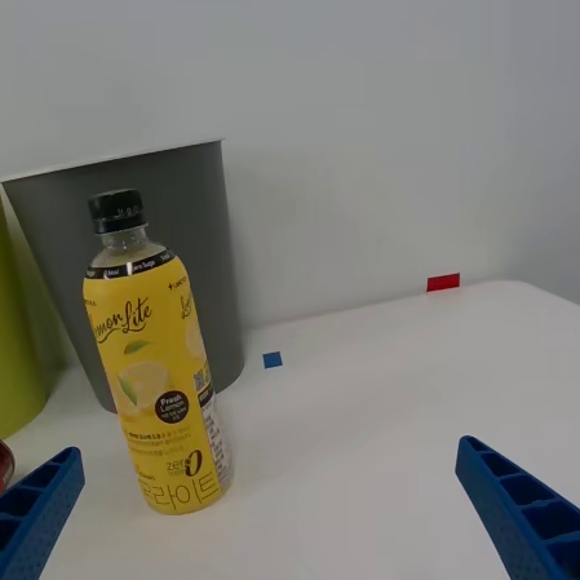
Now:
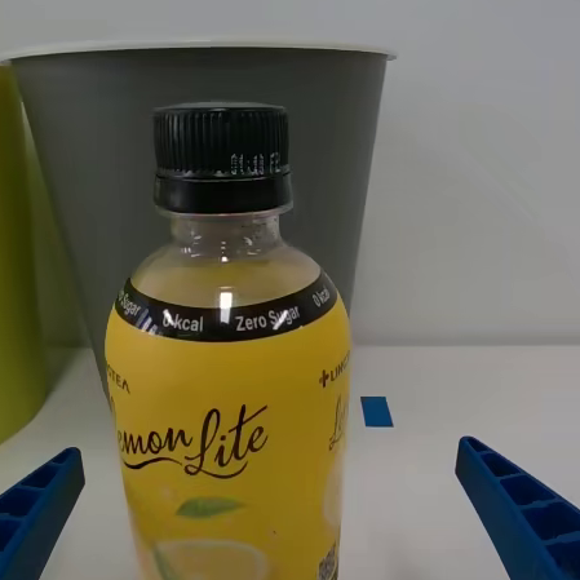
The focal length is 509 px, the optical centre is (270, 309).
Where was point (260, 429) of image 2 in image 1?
[147, 307]
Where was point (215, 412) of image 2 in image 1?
[128, 302]
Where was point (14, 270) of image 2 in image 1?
[15, 309]
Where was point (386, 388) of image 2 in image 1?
[279, 347]
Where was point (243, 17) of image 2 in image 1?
[137, 124]
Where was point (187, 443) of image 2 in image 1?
[121, 318]
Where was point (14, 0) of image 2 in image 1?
out of view
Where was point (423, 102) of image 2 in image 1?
[265, 156]
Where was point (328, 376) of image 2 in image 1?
[172, 285]
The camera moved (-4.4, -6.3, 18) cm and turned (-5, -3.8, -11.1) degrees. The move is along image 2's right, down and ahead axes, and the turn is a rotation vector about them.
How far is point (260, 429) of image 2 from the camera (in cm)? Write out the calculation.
In image 1: (147, 307)
Lens distortion: small
With the camera's turn undone = (147, 307) rotated by (5, 3.8, 11.1) degrees = (188, 243)
Shift in y = 243 - 429 = -186 px
Pixels from centre = 243 - 309 = -66 px
Depth = (focal length · move down - pixels from centre · move ahead) / shift = (509 · (-6.3) - (-66) · 18) / (-186) = (-3206.7 - (-1188)) / (-186) = -2018.7 / (-186) = 10.9 cm
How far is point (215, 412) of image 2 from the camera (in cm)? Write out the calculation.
In image 1: (128, 302)
Lens distortion: small
With the camera's turn undone = (128, 302) rotated by (5, 3.8, 11.1) degrees = (171, 234)
Shift in y = 234 - 412 = -178 px
Pixels from centre = 234 - 309 = -75 px
Depth = (focal length · move down - pixels from centre · move ahead) / shift = (509 · (-6.3) - (-75) · 18) / (-178) = (-3206.7 - (-1350)) / (-178) = -1856.7 / (-178) = 10.4 cm
